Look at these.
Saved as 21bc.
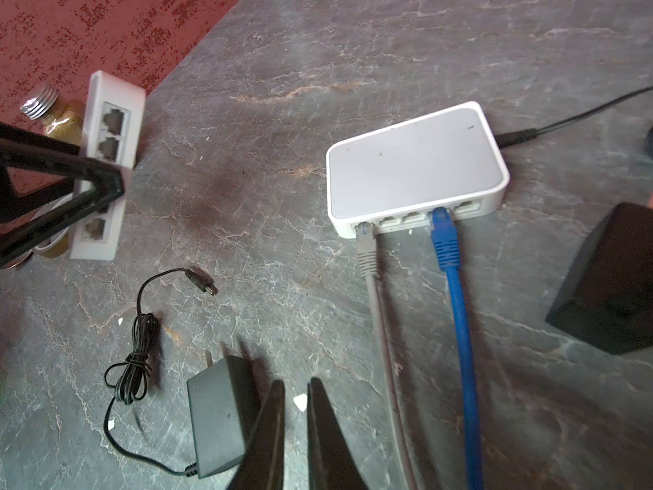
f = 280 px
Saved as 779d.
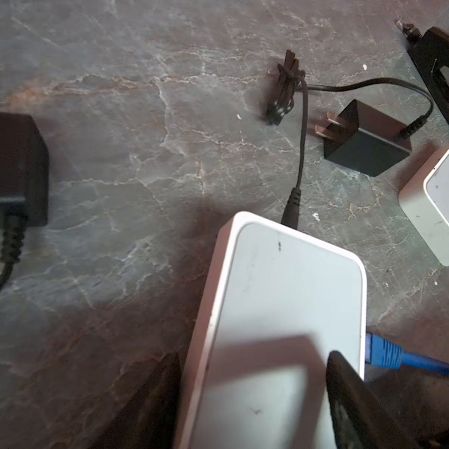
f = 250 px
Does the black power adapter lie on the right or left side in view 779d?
Left.
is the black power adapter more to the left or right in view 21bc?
Left.
